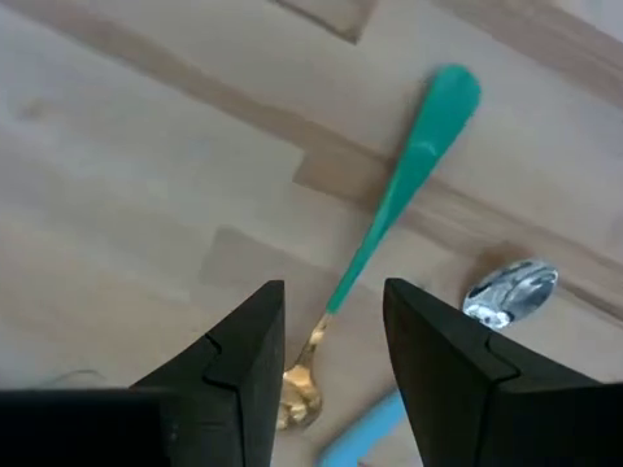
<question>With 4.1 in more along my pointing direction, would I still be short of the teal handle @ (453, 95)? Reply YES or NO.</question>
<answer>NO.</answer>
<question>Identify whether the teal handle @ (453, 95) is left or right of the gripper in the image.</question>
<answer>Right.</answer>
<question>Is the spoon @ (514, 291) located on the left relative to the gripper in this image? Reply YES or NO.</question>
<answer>NO.</answer>
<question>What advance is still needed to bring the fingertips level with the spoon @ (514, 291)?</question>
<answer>3.0 in.</answer>
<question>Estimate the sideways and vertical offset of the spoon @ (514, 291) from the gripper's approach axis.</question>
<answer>Right 3.4 in, down 1.5 in.</answer>
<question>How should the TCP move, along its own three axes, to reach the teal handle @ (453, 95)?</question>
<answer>Right 1.9 in, up 1.9 in, forward 3.2 in.</answer>
